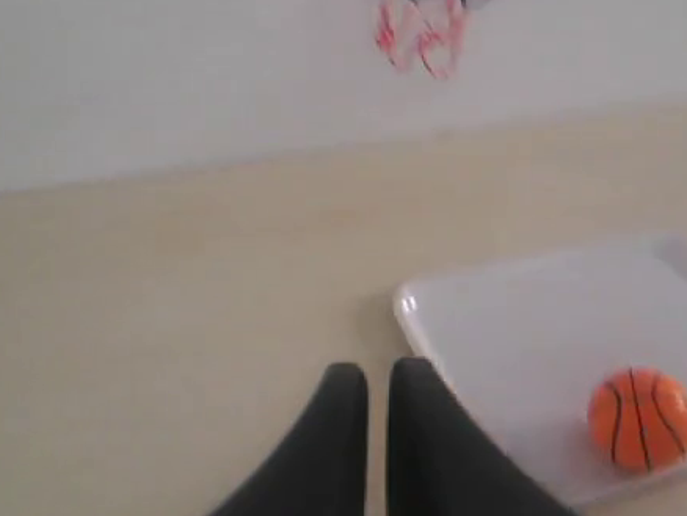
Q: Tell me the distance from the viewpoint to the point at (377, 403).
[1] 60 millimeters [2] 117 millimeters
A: 2
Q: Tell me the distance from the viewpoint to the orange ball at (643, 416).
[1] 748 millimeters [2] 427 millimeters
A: 2
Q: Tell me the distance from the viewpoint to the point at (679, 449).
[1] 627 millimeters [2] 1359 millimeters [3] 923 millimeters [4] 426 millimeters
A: 4
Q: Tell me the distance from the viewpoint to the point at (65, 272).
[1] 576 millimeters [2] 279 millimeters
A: 1
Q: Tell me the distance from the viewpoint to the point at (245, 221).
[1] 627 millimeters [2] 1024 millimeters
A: 1
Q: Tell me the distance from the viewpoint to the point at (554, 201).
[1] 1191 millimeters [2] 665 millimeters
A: 2
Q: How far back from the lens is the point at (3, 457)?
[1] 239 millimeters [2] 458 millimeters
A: 2
